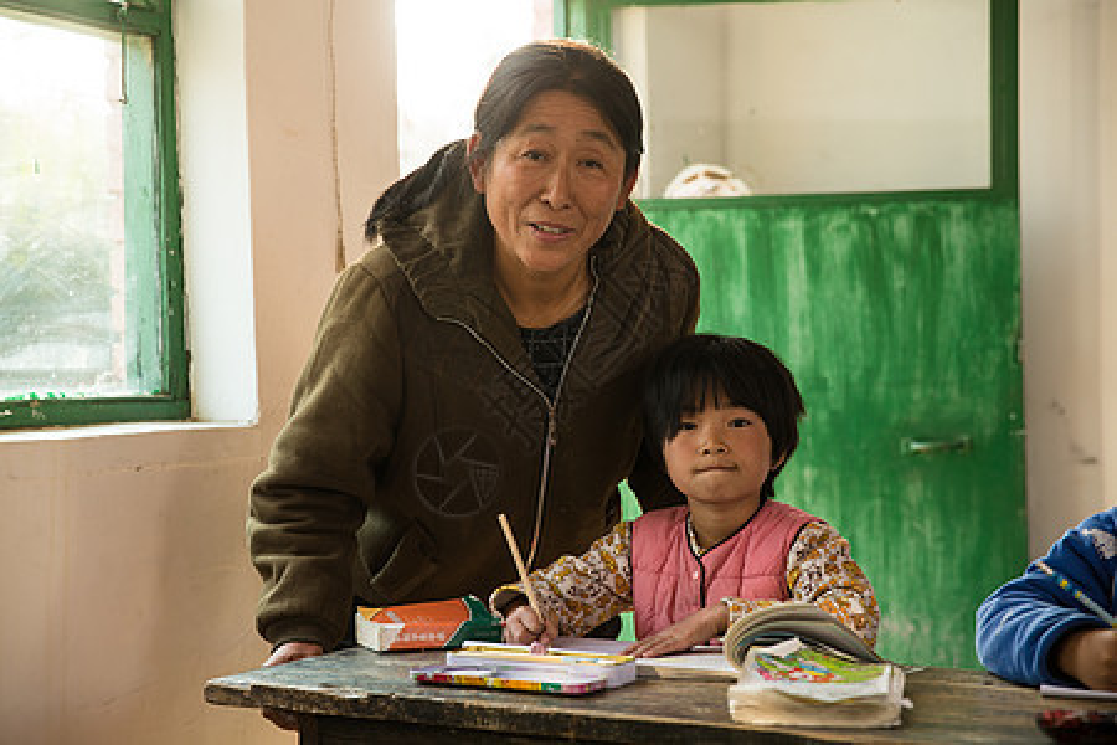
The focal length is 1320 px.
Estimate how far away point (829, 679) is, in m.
1.380
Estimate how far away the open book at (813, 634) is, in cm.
157.0
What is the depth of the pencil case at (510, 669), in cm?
159.0
